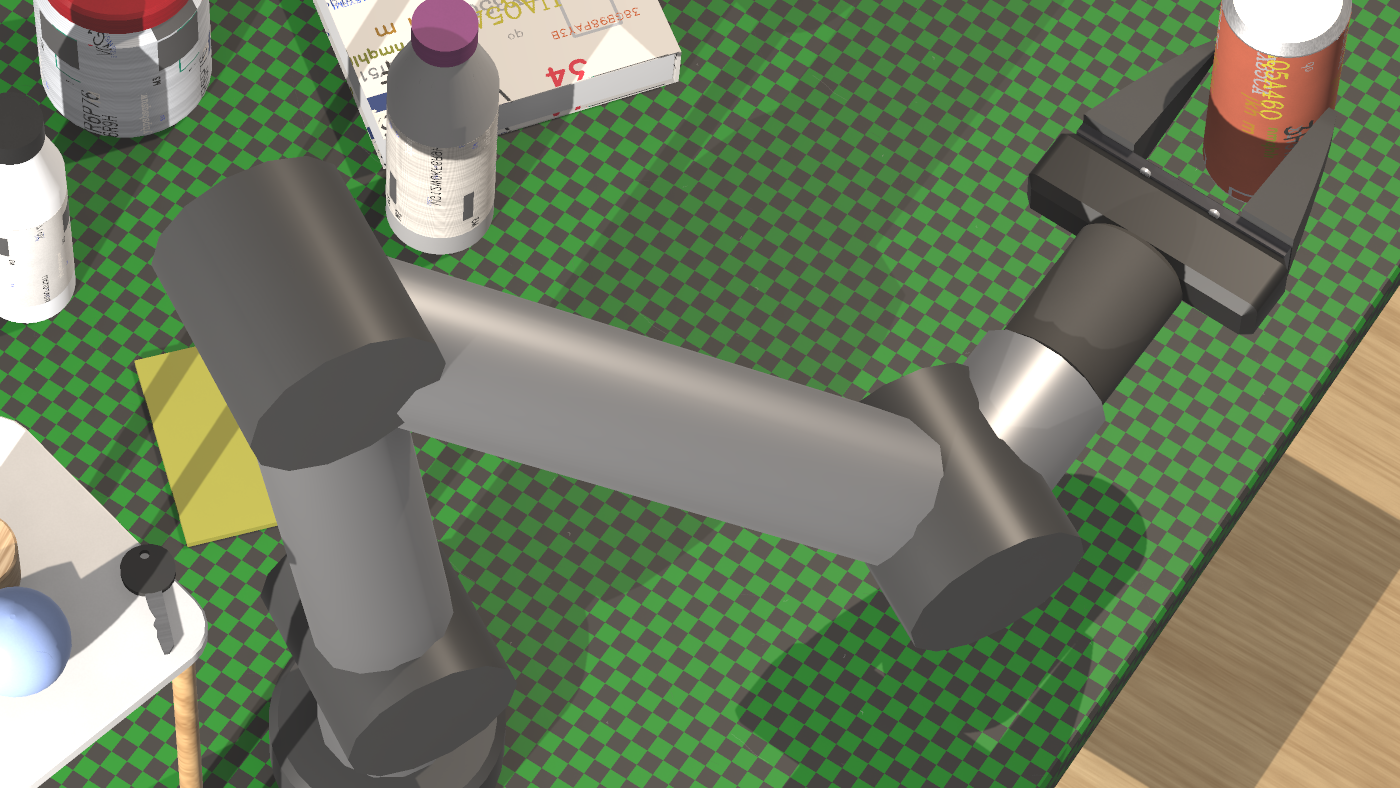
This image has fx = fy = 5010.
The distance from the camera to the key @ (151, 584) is 2.0 m.
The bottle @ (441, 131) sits 2.3 m from the camera.
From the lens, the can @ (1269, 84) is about 2.1 m away.
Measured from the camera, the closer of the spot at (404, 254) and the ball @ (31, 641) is the ball @ (31, 641).
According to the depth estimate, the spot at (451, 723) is 2.1 m from the camera.
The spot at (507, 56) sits 2.4 m from the camera.
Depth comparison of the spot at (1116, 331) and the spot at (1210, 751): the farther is the spot at (1210, 751).
